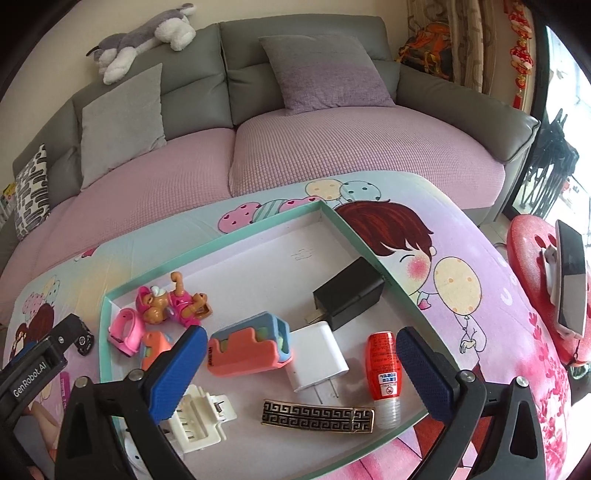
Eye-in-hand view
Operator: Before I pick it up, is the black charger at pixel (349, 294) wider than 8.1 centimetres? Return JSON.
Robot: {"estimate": false}
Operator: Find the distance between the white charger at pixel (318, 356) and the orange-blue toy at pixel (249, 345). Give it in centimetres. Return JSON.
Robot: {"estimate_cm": 4.7}
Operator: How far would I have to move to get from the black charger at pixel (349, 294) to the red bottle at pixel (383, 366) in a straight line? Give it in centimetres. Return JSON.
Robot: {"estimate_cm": 6.0}
